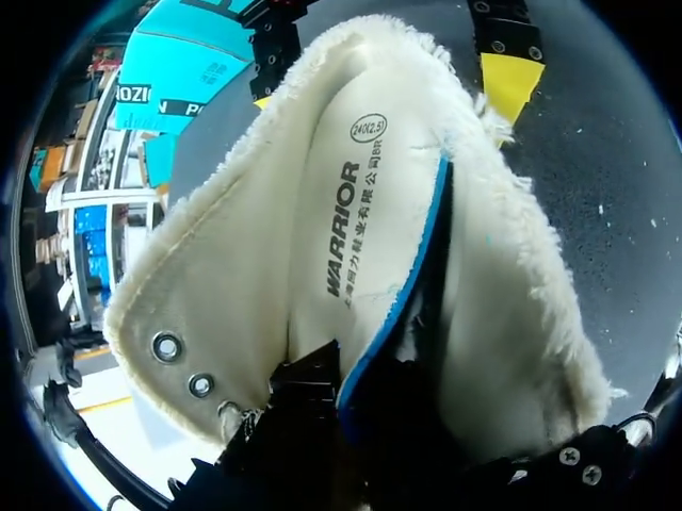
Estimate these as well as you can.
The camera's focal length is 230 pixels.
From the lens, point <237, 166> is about 6 centimeters away.
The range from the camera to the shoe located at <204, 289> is 6 centimeters.
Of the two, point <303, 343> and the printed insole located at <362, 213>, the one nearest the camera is the printed insole located at <362, 213>.
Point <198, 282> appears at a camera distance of 6 centimeters.
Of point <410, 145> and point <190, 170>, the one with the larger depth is point <190, 170>.
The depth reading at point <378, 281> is 8 centimeters.
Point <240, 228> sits 7 centimeters from the camera.
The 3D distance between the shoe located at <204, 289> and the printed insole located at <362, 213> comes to 6 centimeters.
